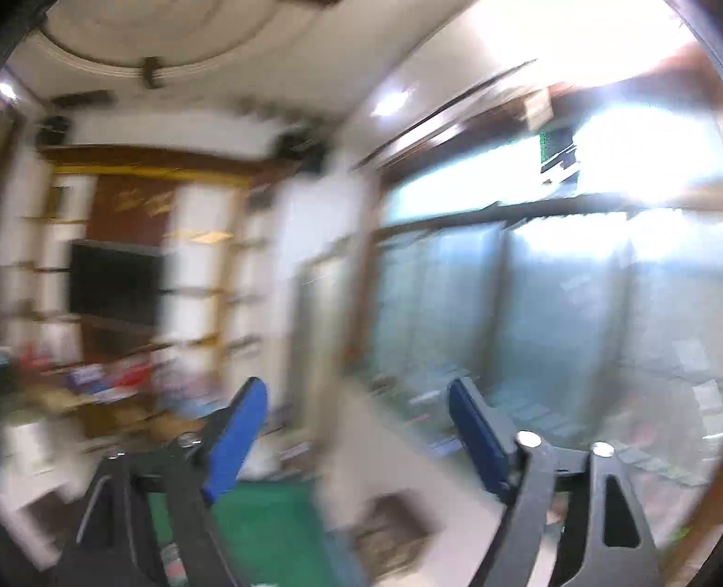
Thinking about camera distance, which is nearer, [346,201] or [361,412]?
[361,412]

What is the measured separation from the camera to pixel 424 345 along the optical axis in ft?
5.801

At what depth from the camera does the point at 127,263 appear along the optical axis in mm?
1832

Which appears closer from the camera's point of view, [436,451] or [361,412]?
[436,451]

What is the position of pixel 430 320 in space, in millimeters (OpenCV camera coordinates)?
(436, 170, 1772)

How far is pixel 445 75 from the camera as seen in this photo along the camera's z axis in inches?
45.89

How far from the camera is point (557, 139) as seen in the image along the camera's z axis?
0.939m

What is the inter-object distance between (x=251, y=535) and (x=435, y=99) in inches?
87.61

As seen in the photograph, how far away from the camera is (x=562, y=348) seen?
3.096 feet

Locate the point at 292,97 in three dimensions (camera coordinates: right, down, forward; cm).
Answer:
(-57.9, -165.9, 195.6)

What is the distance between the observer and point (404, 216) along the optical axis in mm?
2192

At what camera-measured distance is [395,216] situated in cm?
234.0

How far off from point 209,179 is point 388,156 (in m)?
1.578

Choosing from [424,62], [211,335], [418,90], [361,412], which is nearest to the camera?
[424,62]

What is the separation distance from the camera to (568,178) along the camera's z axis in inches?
36.56

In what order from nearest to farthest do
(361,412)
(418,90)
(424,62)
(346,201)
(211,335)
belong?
1. (424,62)
2. (418,90)
3. (361,412)
4. (211,335)
5. (346,201)

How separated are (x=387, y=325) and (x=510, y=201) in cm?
139.4

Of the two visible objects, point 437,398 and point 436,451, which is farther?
point 437,398

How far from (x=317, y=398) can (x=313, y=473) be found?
0.691 metres

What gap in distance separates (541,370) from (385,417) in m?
1.032

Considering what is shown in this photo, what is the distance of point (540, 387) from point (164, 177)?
3099mm

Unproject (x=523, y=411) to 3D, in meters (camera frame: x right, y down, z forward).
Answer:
(0.725, 0.519, 1.047)

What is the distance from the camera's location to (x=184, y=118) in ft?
6.608
